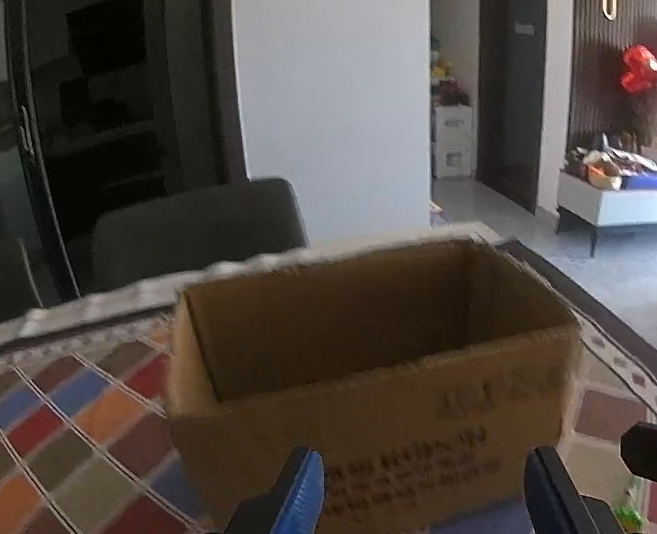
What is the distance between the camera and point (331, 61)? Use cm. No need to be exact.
132 cm.

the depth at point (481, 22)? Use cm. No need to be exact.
300 cm.

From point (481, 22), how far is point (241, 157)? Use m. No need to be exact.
2.55 m.

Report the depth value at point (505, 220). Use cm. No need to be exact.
274 cm.

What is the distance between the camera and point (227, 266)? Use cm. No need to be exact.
72 cm.

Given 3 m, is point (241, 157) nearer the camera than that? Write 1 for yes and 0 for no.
1

